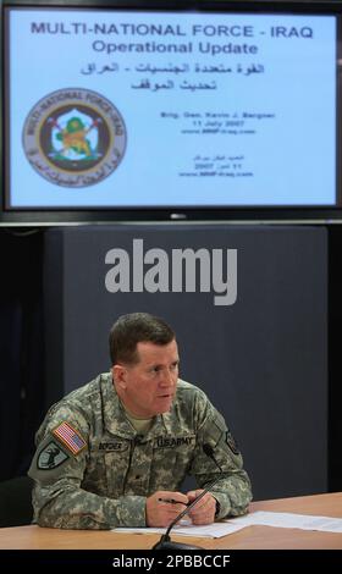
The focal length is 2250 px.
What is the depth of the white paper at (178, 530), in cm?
509.8
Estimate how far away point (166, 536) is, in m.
4.42
